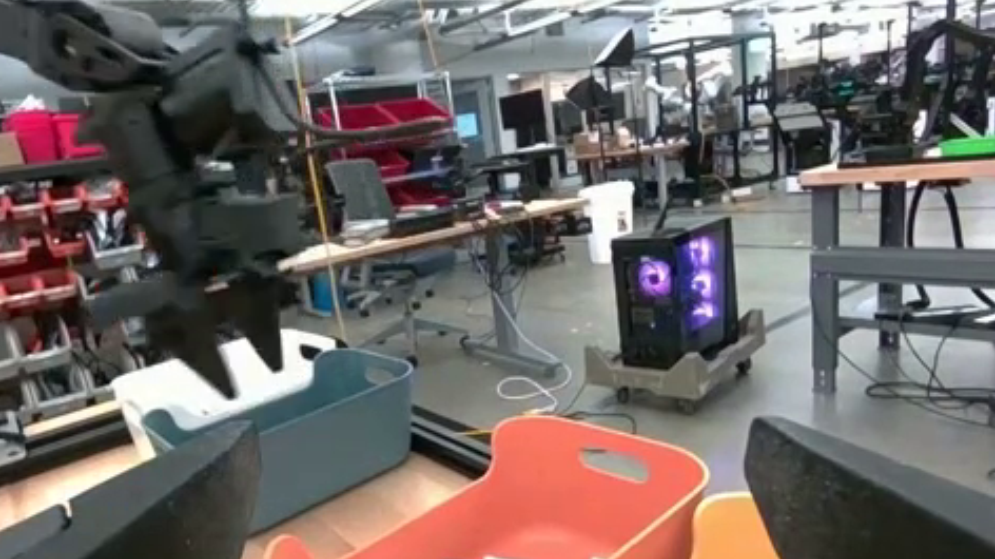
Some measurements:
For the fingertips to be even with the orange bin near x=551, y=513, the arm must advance 0.275 m.
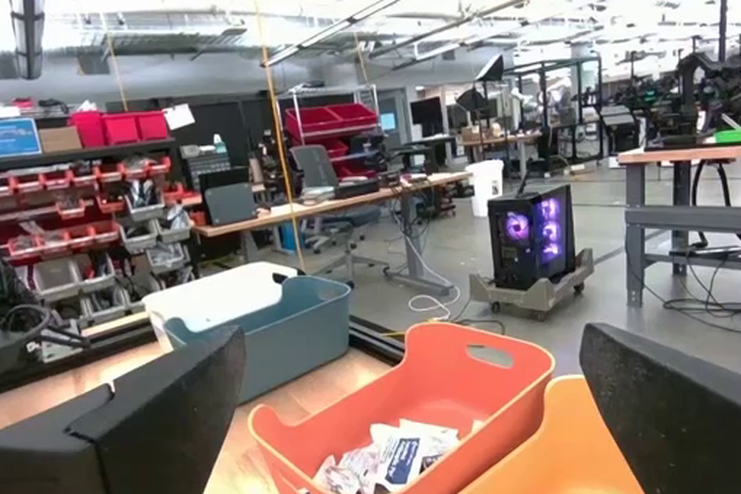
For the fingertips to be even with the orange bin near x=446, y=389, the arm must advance 0.275 m.
